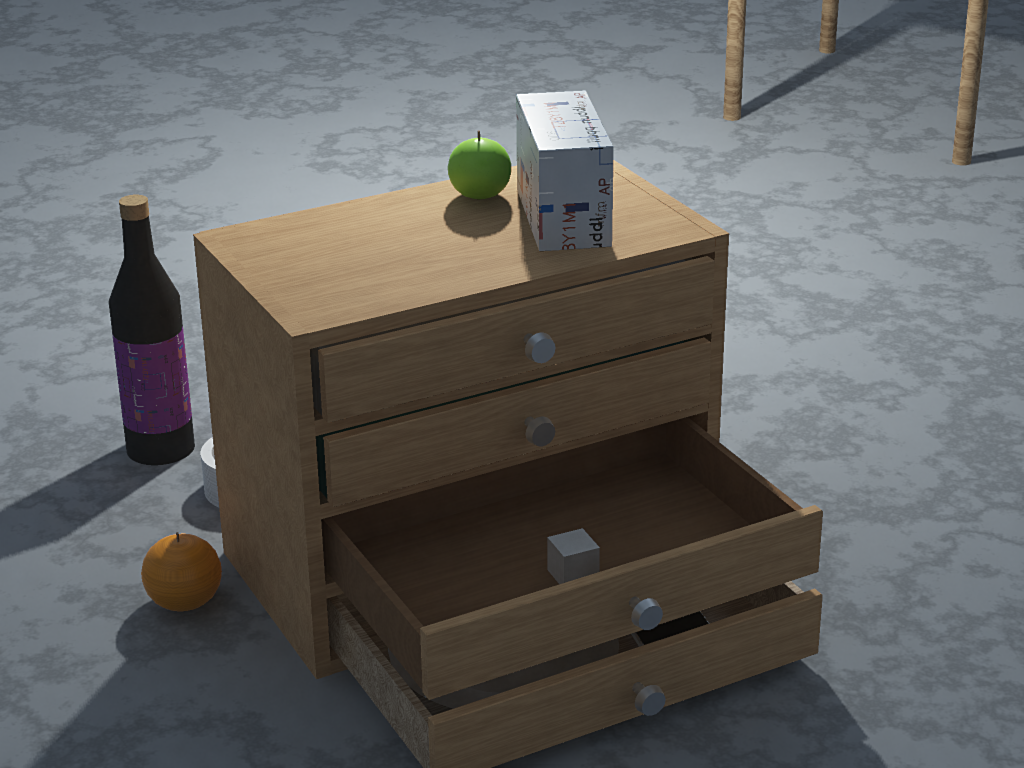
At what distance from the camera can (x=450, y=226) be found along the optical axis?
183.2 cm

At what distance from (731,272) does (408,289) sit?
0.95 metres

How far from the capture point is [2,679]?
1804mm

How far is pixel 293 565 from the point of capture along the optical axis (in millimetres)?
1780

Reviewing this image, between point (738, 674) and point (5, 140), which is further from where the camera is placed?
point (5, 140)

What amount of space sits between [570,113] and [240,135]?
1.32 m

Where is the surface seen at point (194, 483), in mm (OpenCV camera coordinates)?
(-346, 108, 2111)

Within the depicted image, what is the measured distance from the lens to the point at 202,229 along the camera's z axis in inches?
106.98

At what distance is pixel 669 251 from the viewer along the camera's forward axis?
5.858 feet

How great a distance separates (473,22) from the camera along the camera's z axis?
3.53 metres

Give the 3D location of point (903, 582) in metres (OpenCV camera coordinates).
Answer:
(0.389, 0.197, 1.929)

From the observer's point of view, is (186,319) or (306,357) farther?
(186,319)

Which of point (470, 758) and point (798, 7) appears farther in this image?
point (798, 7)

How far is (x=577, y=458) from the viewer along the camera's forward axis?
190.0 cm

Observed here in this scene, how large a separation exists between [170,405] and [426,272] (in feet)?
1.62

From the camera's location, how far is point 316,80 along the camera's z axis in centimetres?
326.2

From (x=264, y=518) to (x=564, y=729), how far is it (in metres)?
0.36
